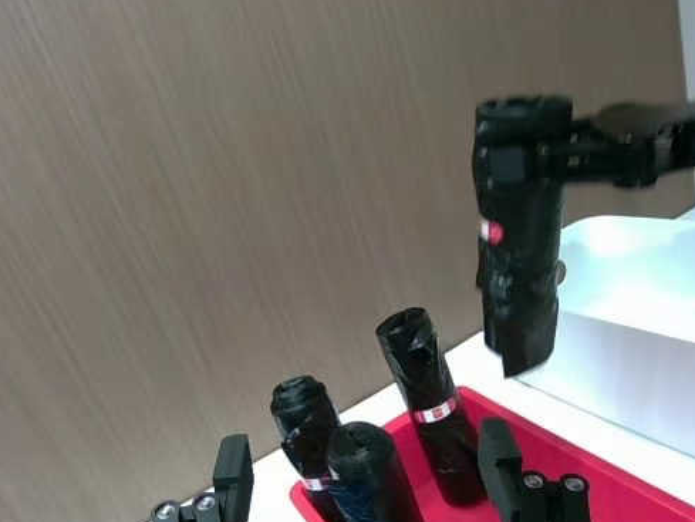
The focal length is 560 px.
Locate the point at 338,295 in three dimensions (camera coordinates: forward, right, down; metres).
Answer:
(0.606, -0.009, 0.037)

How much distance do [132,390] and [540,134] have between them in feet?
1.39

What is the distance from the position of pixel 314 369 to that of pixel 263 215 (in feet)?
0.58

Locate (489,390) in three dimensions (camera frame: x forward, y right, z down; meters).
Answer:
(0.589, 0.149, 0.136)

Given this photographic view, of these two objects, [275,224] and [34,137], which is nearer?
[34,137]

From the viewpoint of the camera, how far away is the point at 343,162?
1.917ft

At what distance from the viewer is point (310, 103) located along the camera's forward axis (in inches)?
22.01

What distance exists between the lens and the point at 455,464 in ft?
1.42

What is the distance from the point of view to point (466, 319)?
0.69 m

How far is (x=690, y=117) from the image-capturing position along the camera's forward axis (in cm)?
26.8

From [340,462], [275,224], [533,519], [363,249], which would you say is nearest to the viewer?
[533,519]

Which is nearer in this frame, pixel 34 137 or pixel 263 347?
pixel 34 137

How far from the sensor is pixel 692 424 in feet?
1.32

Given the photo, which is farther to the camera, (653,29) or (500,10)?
(653,29)

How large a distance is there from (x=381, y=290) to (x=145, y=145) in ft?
0.95

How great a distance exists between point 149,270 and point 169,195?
0.07 metres

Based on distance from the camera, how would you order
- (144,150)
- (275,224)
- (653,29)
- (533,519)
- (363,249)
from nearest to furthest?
(533,519) → (144,150) → (275,224) → (363,249) → (653,29)

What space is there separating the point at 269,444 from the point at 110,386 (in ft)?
0.58

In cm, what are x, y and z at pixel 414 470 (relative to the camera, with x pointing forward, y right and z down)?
(47.4, 5.7, 17.7)

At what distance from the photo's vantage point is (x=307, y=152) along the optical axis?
22.27 inches

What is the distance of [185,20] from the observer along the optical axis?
1.626ft

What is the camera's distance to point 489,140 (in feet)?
0.96

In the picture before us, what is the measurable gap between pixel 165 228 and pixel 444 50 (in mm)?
355
